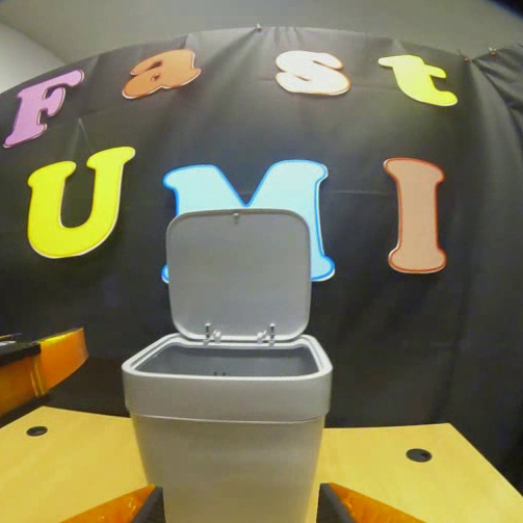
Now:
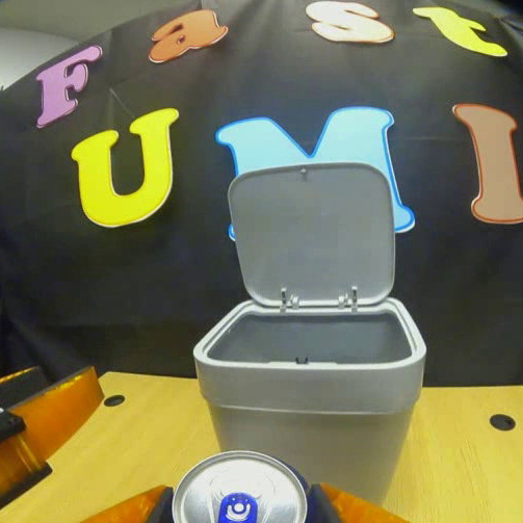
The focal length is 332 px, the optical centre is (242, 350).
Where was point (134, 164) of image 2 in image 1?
[84, 198]
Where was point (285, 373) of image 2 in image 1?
[208, 384]
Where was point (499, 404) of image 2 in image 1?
[415, 440]
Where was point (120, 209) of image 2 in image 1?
[63, 241]
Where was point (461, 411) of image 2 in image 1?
[376, 446]
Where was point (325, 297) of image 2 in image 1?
[246, 333]
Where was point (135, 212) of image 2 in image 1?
[77, 246]
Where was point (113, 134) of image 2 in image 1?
[71, 165]
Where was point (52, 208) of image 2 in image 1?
out of view
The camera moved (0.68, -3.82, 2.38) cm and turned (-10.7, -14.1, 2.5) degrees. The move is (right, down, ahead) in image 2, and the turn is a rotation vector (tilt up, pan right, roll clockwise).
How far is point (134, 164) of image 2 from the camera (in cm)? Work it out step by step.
Same point in image 1: (84, 198)
Lens distortion: too large to triangulate
Depth ~ 59.3 cm
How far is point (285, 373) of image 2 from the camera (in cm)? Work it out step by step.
Same point in image 1: (208, 384)
Lens distortion: too large to triangulate
Depth ~ 24.6 cm
